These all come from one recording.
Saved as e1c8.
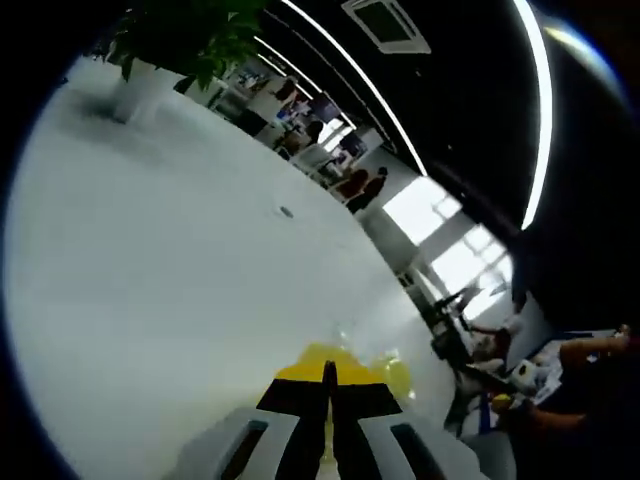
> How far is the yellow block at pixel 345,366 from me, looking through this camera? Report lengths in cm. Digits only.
9.7
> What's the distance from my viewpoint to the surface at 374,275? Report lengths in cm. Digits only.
72.5
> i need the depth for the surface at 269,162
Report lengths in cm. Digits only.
70.2
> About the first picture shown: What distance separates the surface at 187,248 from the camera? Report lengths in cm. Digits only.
20.1
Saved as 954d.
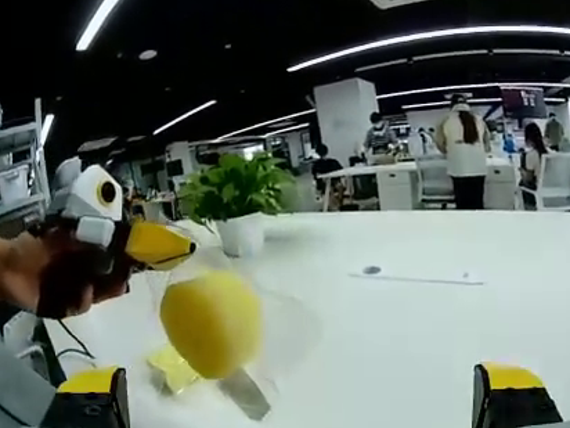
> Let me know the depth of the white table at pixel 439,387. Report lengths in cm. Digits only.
26.0
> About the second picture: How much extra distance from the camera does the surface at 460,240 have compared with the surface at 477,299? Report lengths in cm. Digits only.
28.0
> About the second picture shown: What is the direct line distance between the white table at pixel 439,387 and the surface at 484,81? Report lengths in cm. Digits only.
658.3
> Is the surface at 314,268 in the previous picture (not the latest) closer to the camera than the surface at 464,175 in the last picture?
Yes
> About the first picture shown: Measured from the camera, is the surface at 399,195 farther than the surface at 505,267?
Yes
